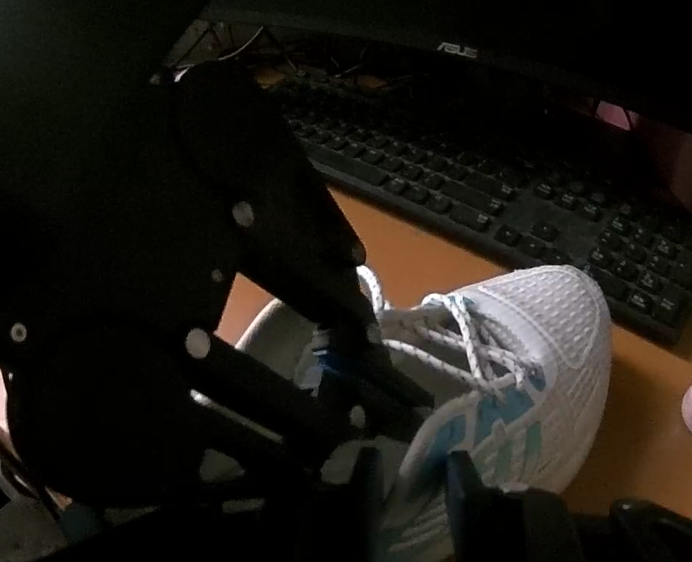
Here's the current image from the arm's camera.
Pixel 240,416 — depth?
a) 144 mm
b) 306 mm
a)
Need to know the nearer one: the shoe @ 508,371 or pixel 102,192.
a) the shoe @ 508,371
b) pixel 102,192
b)
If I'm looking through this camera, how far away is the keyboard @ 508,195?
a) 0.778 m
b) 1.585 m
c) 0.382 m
c)
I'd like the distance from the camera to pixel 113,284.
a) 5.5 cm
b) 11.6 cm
b)
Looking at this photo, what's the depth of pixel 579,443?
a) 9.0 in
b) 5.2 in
a)
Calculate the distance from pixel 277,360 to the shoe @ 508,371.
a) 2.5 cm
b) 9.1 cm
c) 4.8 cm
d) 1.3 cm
b)
